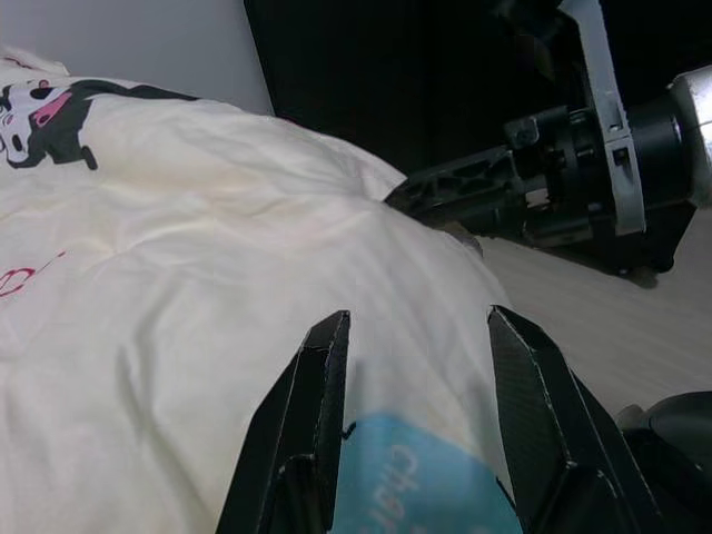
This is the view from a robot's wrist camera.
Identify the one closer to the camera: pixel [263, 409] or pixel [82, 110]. pixel [263, 409]
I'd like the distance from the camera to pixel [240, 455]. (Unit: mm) 70 millimetres
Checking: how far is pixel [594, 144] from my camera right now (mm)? 180 millimetres
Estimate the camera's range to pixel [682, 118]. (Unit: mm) 172 millimetres
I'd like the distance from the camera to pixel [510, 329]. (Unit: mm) 96 millimetres
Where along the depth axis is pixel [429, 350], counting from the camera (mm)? 165 millimetres
